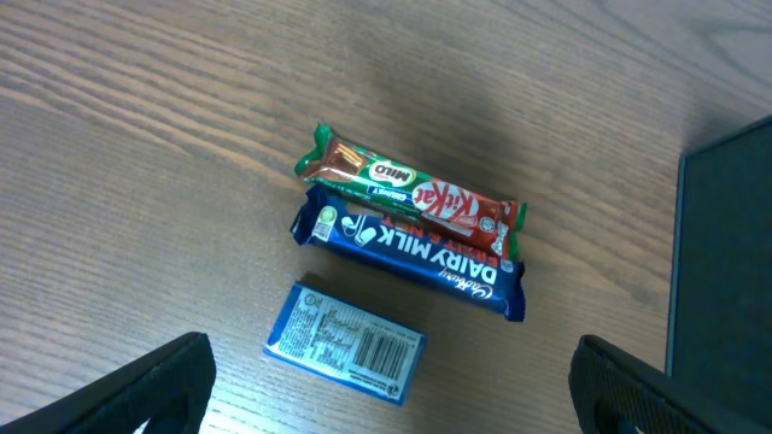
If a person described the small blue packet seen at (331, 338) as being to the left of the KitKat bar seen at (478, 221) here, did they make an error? no
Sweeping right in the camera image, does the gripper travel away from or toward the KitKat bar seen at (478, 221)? toward
